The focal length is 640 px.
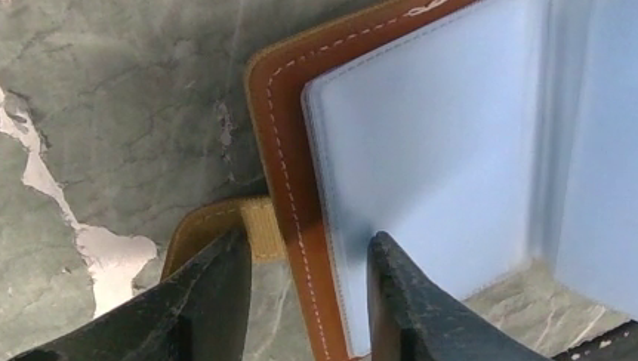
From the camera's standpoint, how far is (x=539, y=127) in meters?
0.158

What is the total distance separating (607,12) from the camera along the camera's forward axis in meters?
0.130

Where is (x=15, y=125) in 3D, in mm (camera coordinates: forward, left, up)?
(117, 55, 10)

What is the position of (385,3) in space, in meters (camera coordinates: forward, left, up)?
(0.123, -0.013, 0.034)

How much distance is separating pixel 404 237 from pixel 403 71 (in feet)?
0.150

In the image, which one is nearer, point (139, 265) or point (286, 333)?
point (139, 265)

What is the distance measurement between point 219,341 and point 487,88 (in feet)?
0.263

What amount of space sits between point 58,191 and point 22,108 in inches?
0.79

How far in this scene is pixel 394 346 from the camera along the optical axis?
0.088 meters

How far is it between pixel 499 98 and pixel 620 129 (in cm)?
2.8

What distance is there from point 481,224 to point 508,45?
5.2 cm

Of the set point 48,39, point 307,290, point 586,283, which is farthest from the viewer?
point 586,283

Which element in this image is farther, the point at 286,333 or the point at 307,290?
the point at 286,333

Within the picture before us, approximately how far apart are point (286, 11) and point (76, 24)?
0.038 meters

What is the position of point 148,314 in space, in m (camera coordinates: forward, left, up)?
(0.094, 0.025, -0.019)

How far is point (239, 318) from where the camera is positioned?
0.134 meters

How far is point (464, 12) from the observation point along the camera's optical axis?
128 mm

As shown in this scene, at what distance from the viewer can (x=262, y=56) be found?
11.5cm

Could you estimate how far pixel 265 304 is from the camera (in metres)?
0.171

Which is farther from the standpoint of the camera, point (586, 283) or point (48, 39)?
point (586, 283)

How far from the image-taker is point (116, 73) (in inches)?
4.63

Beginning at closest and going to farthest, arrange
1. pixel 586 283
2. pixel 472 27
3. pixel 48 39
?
pixel 48 39 → pixel 472 27 → pixel 586 283

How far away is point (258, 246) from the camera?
0.510ft
